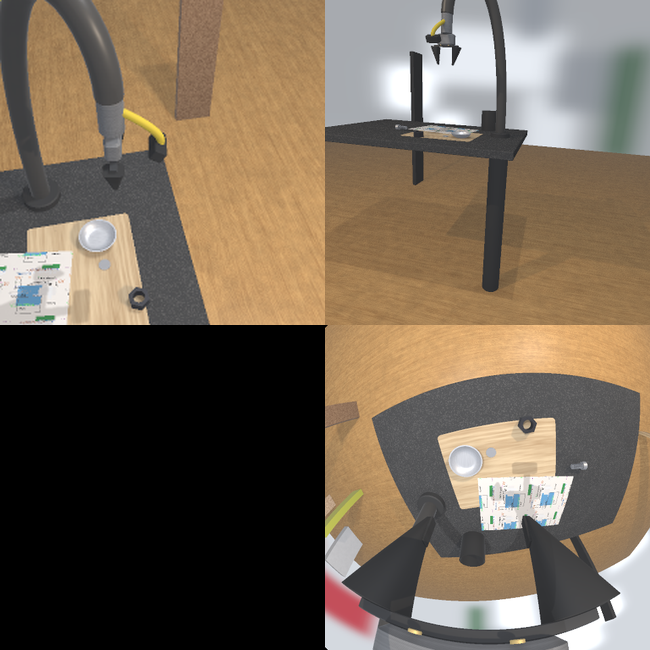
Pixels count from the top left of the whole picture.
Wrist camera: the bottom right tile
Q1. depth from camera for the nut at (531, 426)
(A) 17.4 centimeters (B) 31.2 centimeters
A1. (B) 31.2 centimeters

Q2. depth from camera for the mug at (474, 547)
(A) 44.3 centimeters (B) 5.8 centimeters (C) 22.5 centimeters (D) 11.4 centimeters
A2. (A) 44.3 centimeters

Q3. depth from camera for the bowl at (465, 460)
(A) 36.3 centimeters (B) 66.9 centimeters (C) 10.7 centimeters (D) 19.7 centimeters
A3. (A) 36.3 centimeters

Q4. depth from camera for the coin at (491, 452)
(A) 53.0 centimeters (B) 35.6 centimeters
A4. (B) 35.6 centimeters

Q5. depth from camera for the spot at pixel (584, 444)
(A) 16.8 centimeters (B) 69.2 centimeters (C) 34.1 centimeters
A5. (C) 34.1 centimeters

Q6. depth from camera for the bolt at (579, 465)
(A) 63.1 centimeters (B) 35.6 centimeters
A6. (B) 35.6 centimeters

